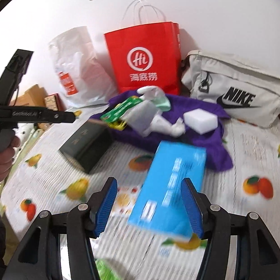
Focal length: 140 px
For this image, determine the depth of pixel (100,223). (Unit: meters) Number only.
0.070

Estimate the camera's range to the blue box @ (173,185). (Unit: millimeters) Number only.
184

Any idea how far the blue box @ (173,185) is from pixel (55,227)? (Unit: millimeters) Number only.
159

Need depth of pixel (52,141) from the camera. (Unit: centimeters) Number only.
42.6

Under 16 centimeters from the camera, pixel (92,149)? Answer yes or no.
No.

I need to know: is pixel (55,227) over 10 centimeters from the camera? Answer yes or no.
No.

